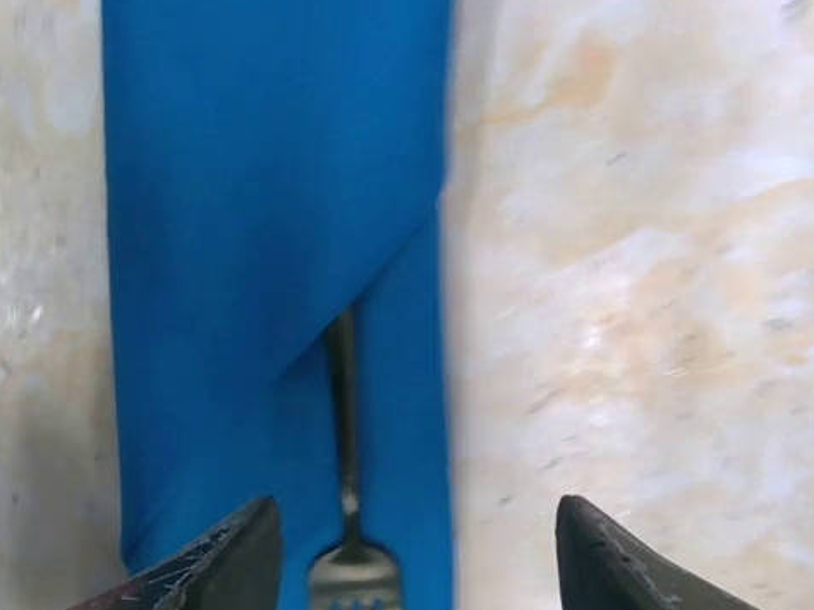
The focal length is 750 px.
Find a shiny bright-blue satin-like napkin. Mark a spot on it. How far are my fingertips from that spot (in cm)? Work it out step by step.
Where the fingertips would meet: pixel (418, 510), depth: about 14.9 cm
Shiny bright-blue satin-like napkin: pixel (260, 196), depth: about 17.6 cm
Forward = object depth - fingertip depth = 17.6 - 14.9 = 2.7 cm
Right of the fingertips: about -3.8 cm
Down from the fingertips: about -7.0 cm
Distance = sqrt(forward^2 + right^2 + down^2) = sqrt(2.7^2 + (-3.8)^2 + (-7.0)^2) = 8.4 cm
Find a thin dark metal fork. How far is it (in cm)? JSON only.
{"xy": [354, 591], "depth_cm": 21.3}
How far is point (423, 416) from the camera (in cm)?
20.4
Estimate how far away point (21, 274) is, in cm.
20.1
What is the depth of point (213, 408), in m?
0.187
